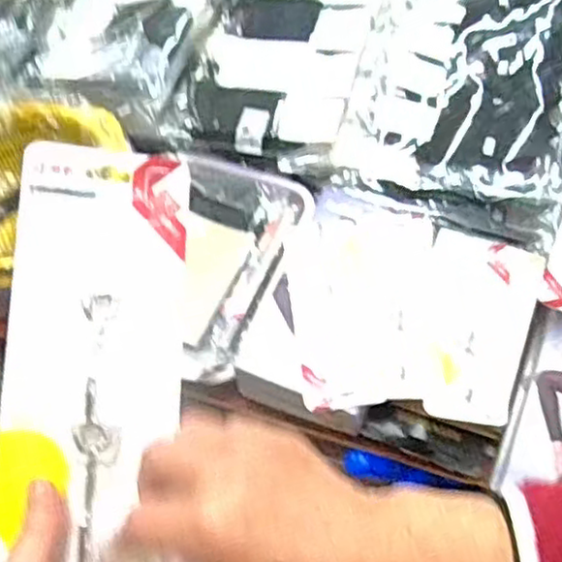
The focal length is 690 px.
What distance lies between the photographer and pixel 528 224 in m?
0.858

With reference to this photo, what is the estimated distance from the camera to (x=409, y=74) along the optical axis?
98.0 cm

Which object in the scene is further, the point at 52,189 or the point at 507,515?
the point at 52,189

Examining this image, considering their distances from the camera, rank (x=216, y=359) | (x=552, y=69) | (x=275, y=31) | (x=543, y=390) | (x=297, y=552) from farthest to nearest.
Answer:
(x=275, y=31)
(x=552, y=69)
(x=216, y=359)
(x=543, y=390)
(x=297, y=552)

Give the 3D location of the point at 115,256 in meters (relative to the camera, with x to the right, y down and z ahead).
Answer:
(-0.092, -0.013, 0.395)

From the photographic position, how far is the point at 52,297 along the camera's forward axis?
37.7cm

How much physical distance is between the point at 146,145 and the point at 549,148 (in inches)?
21.24

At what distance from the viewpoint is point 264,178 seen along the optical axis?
0.972 meters

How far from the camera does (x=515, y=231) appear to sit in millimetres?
863

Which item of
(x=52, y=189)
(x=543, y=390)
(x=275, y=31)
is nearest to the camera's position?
(x=52, y=189)

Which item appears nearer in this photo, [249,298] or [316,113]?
[249,298]

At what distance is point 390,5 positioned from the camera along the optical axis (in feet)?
3.448

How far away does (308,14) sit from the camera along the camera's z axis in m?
1.056

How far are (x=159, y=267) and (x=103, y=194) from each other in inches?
2.07

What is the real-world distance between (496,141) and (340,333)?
1.090ft

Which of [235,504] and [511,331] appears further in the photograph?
[511,331]

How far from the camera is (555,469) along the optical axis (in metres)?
0.699

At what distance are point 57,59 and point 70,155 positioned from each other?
70.8 cm

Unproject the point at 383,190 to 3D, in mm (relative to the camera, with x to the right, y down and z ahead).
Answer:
(134, -118, 917)

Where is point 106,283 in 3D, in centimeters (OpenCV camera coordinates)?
(-9.6, 0.2, 38.8)

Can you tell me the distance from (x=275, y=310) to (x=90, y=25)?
21.69 inches

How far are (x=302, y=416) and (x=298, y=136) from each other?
39.4 centimetres

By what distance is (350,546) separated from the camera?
295 mm
